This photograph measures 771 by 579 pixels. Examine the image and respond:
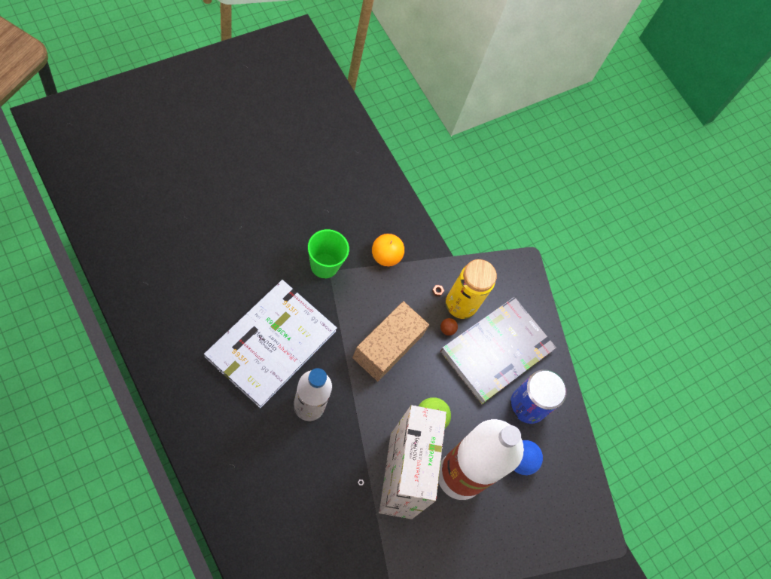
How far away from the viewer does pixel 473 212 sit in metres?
2.528

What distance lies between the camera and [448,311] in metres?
1.668

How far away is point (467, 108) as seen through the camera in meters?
2.502

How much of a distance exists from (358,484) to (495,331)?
39.5 centimetres

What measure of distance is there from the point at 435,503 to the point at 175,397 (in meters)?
0.502

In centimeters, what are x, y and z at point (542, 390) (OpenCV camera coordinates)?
(28.0, 17.9, 151.6)

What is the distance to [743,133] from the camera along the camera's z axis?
2.816 meters

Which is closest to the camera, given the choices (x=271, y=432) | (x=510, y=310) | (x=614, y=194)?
(x=271, y=432)

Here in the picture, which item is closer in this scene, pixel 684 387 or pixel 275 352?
pixel 275 352

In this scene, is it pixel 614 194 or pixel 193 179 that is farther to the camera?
pixel 614 194

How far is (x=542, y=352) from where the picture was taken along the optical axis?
1641 millimetres

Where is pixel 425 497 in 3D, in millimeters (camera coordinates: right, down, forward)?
(63, 323, 1319)

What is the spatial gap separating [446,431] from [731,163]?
169.4cm

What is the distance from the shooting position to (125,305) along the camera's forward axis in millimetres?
1568

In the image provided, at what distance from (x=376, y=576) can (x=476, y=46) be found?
4.714 ft

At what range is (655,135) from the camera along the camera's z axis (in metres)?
2.752

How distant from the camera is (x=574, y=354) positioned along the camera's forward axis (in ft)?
7.868
